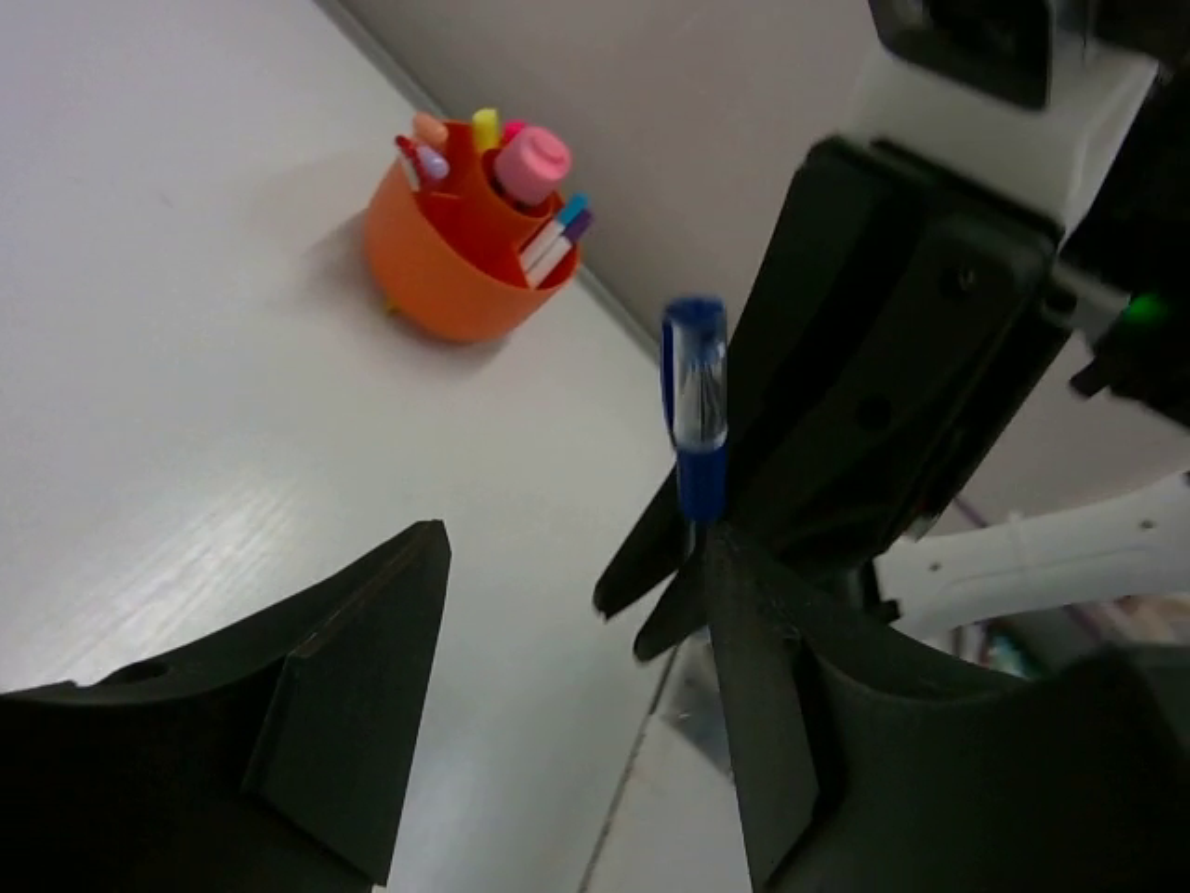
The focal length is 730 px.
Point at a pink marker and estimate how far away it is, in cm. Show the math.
Position in the image: (530, 166)
Edge pixels: (504, 192), (558, 138)
Size in pixels = sqrt((558 - 504)^2 + (192 - 138)^2) = 76 px
True size: about 5.1 cm
Distance = focal length * true size / size in pixels = 730 * 5.1 / 76 = 49.0 cm
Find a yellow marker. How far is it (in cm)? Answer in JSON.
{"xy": [486, 121], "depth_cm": 52.5}
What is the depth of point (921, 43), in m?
0.154
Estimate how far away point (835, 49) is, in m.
0.594
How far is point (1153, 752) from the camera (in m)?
0.033
